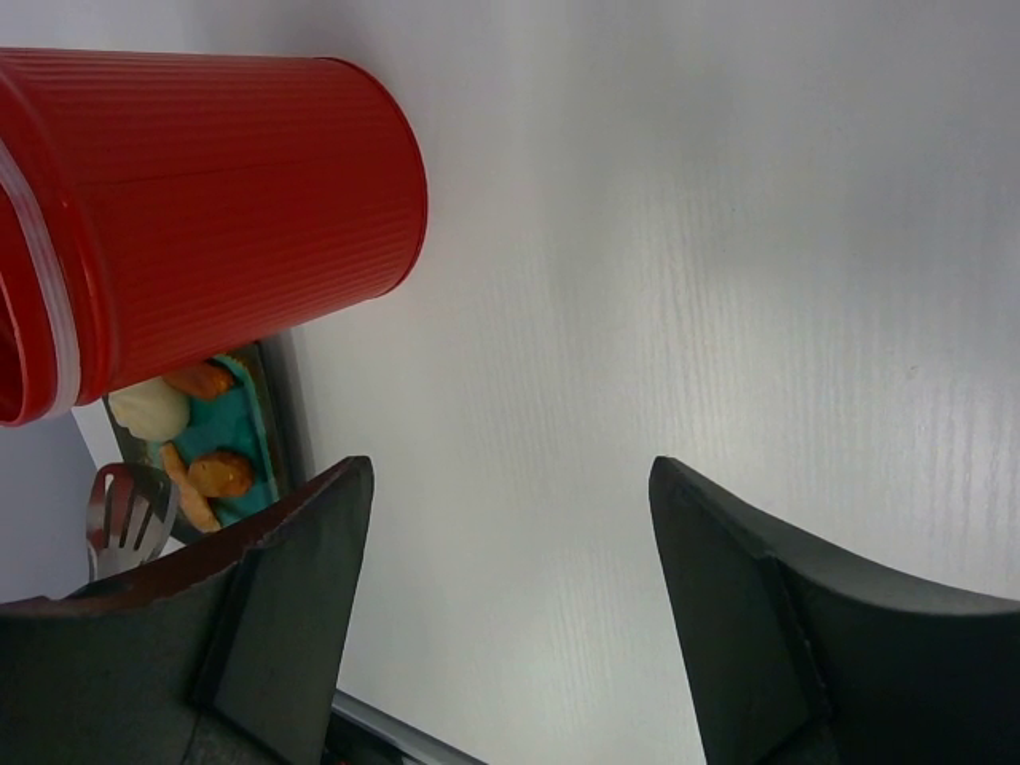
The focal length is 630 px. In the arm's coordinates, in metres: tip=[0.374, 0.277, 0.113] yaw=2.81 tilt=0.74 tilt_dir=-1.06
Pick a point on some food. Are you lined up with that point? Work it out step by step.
Food: at (220, 474)
Spot straight below the gripper: (669, 350)
Offset right in the image ≈ -0.286 m
Offset up in the image ≈ -0.132 m
Image right, in the arm's axes = (cos(yaw), sin(yaw)) = (cos(2.81), sin(2.81)) = (-0.946, 0.326)
Image up, in the arm's axes = (-sin(yaw), cos(yaw)) = (-0.326, -0.946)
Move = offset right * image right + offset up * image up = -0.286 * (-0.946, 0.326) + (-0.132) * (-0.326, -0.946) = (0.314, 0.032) m
Goal = tip + move = (0.374, 0.277) + (0.314, 0.032) = (0.688, 0.309) m
Length of the move = sqrt(0.314^2 + 0.032^2) = 0.316 m
Lined up (within 0.02 m)? 0.316 >= 0.02, so no
